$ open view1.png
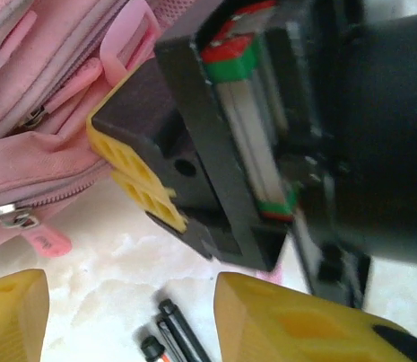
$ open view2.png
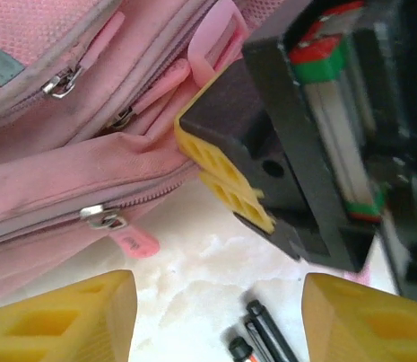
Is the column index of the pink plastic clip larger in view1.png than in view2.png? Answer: No
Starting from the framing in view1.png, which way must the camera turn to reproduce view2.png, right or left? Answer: Left
